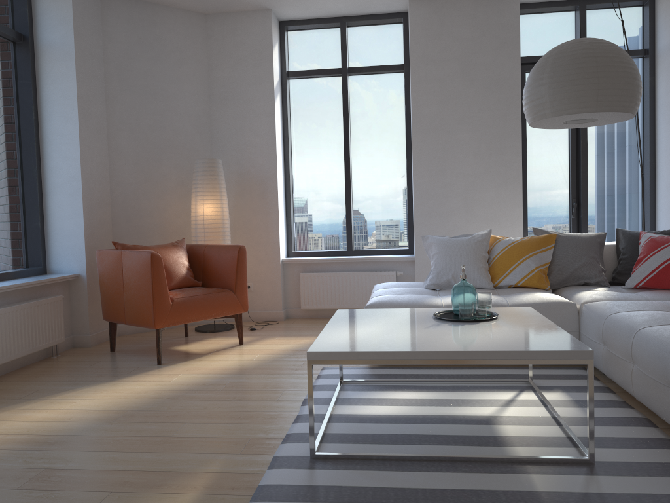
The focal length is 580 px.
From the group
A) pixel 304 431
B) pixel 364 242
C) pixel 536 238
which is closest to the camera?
pixel 304 431

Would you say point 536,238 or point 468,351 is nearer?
point 468,351

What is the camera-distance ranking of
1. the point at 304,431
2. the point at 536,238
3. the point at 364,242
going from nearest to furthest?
1. the point at 304,431
2. the point at 536,238
3. the point at 364,242

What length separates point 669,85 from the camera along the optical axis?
521cm

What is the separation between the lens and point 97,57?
4.94 metres

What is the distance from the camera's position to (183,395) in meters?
3.28

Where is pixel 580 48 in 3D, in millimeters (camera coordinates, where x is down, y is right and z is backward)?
(-1034, 1251, -2954)

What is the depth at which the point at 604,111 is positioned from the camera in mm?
2912

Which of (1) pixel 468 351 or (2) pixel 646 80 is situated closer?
(1) pixel 468 351

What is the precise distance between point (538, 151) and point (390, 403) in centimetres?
373

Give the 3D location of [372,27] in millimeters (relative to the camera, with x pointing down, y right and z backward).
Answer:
(-2270, 382, -5894)

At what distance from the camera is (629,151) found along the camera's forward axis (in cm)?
567

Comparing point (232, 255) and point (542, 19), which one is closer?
point (232, 255)

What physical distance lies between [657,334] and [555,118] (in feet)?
3.96

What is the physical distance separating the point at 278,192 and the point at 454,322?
3.16 meters

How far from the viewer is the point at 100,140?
4957 millimetres

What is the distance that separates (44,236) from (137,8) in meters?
2.20

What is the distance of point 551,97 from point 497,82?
2.50 meters

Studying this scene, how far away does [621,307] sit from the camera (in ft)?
10.7

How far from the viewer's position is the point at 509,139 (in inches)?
211

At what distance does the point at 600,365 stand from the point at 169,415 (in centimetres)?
235

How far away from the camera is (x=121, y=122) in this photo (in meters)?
5.15

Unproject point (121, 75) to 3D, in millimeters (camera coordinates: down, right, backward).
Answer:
(-1555, -1891, -5137)
